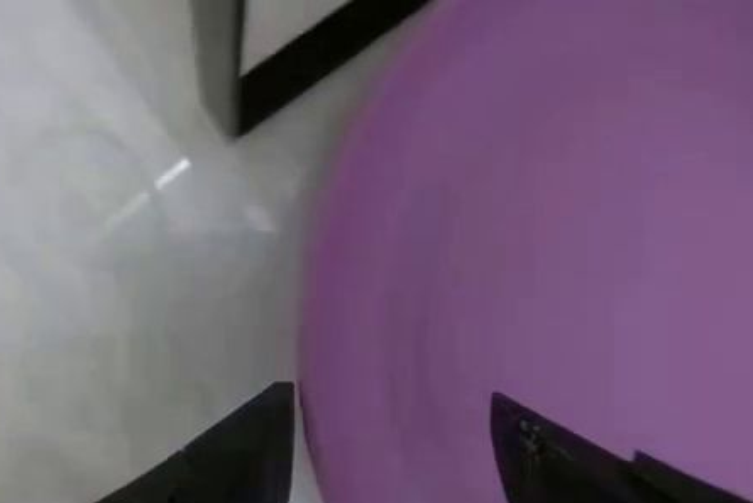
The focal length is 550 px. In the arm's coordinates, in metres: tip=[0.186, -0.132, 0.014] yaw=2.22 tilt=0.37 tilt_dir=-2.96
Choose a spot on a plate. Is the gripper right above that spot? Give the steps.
Plate: at (591, 251)
Spot straight below the gripper: (356, 380)
Gap right in the image ≈ 0.066 m
Gap up in the image ≈ 0.033 m
Image right, in the arm's axes = (cos(yaw), sin(yaw)) = (cos(2.22), sin(2.22)) = (-0.605, 0.797)
Image up, in the arm's axes = (-sin(yaw), cos(yaw)) = (-0.797, -0.605)
Move = gap right × image right + gap up × image up = 0.066 × (-0.605, 0.797) + 0.033 × (-0.797, -0.605) = (-0.066, 0.033) m
Goal = tip + move = (0.186, -0.132) + (-0.066, 0.033) = (0.120, -0.099) m
Length of the move = √((-0.066)² + 0.033²) = 0.074 m
Lined up (within 0.02 m)? 0.074 ≥ 0.02, so no
